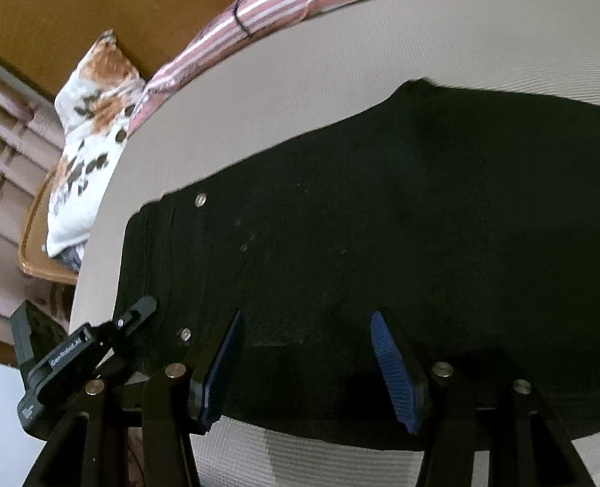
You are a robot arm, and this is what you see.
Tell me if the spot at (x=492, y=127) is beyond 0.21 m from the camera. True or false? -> false
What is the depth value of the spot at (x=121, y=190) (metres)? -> approx. 0.459 m
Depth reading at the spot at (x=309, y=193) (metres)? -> approx. 0.192 m
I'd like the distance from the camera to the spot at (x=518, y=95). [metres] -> approx. 0.141 m
